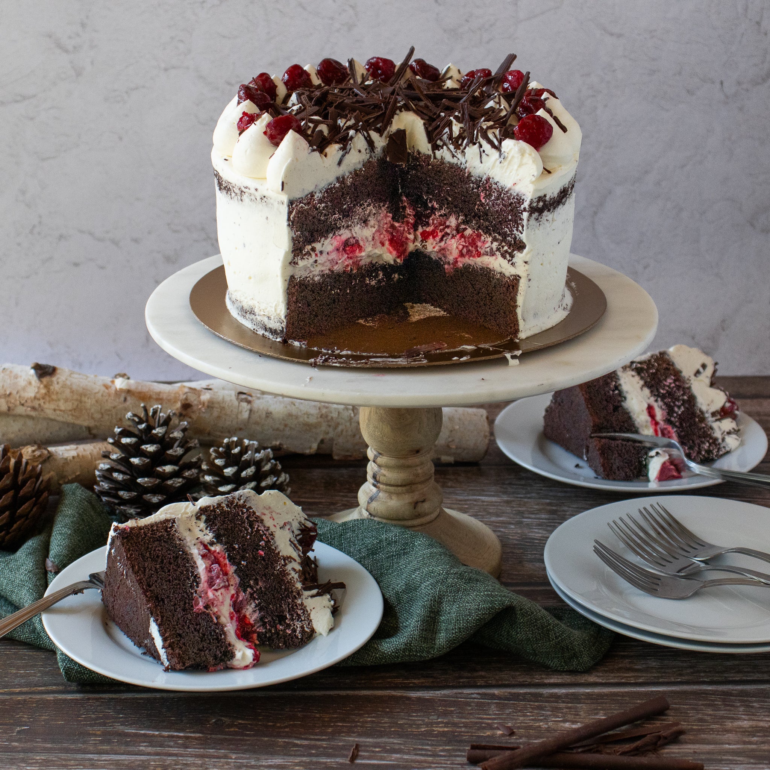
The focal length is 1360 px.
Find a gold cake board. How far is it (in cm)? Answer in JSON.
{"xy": [396, 332], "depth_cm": 81.6}
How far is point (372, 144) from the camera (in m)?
0.826
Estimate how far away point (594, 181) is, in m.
1.234
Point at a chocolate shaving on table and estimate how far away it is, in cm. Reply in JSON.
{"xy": [626, 734], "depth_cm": 69.3}
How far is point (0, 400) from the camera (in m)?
0.953
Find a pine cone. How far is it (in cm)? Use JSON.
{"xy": [148, 465], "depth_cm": 87.3}
